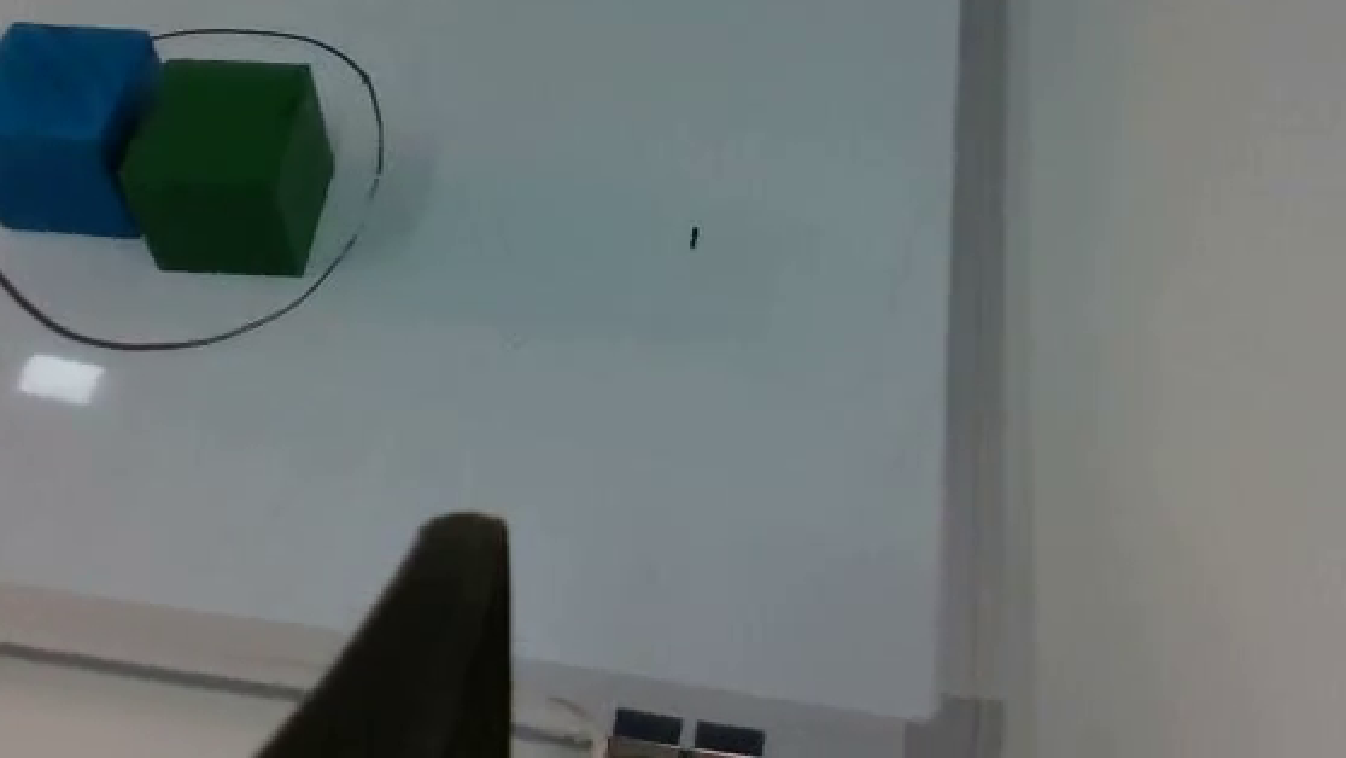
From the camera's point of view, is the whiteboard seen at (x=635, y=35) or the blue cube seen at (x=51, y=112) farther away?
whiteboard
